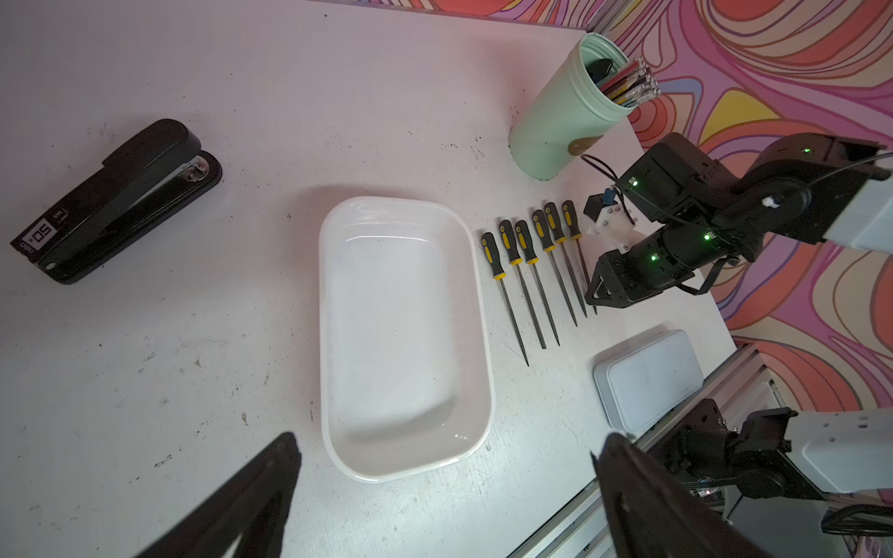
> How far is it from the fingertips to the mint-green cup? Round it.
Around 0.43 metres
> What planar nudge makes the fingers point straight at the black stapler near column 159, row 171? Round it.
Left by 0.25 metres / up by 0.04 metres
> How far does the TCP still need to travel forward to reach the level of the black stapler? Round it.
Around 0.22 metres
